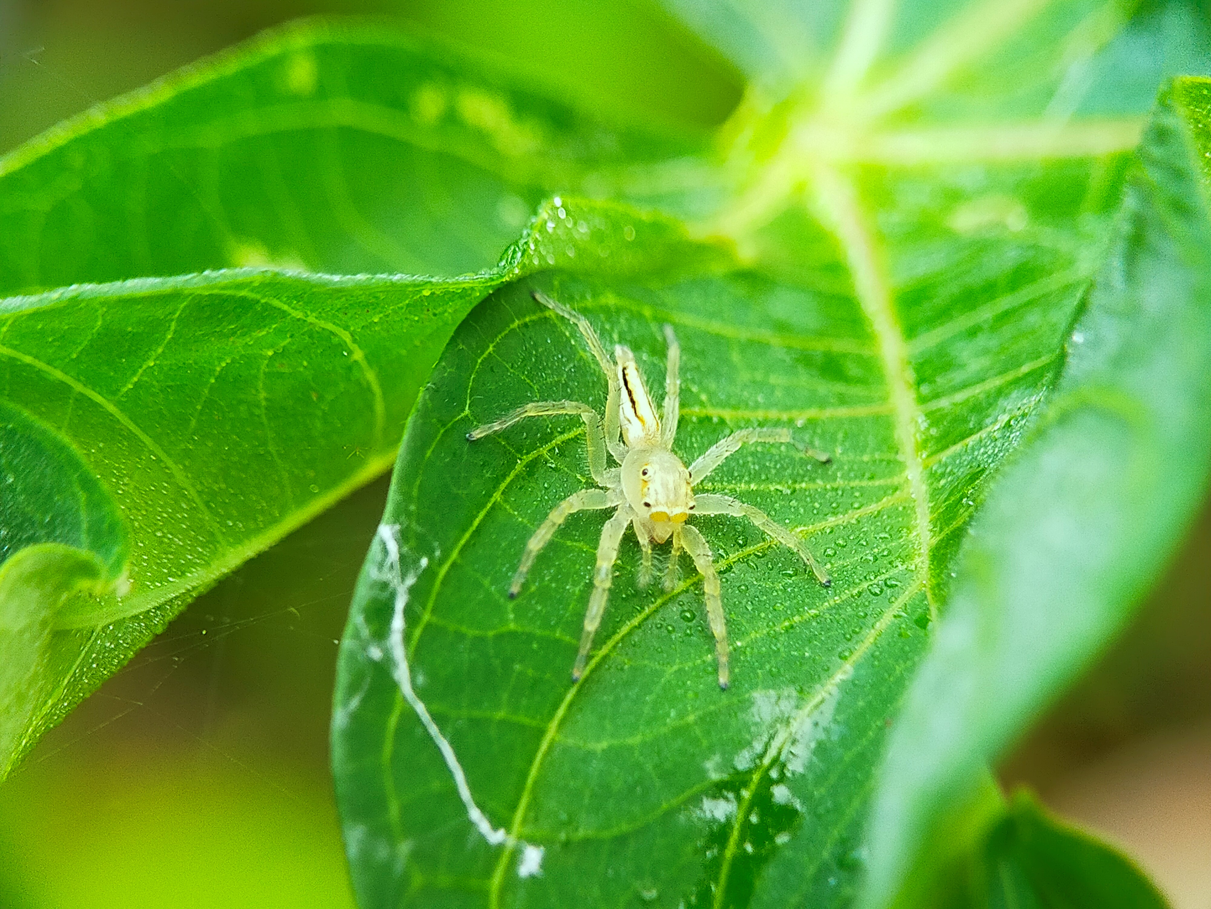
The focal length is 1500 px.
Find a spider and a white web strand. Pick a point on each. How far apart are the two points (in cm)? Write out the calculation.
Spider: at (645, 485), depth ≈ 7.6 cm
White web strand: at (422, 710), depth ≈ 5.9 cm
Gap across the image ≈ 1.2 cm
Depth gap = 7.6 - 5.9 = 1.7 cm
Straight-line distance = √(gap across the image² + depth gap²) = √(1.2² + 1.7²) = 2.1 cm
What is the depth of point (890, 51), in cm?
10.0
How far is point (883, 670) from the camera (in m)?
0.062
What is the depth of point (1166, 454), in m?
0.049
